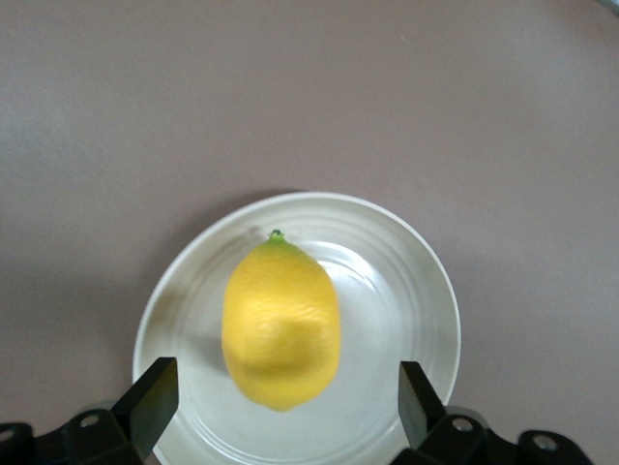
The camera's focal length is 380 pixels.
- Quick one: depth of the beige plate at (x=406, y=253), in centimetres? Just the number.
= 23.3
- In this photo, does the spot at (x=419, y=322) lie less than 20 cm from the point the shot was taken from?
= No
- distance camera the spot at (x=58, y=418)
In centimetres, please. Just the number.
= 20.7
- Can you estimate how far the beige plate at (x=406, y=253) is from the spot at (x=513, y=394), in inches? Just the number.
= 6.2
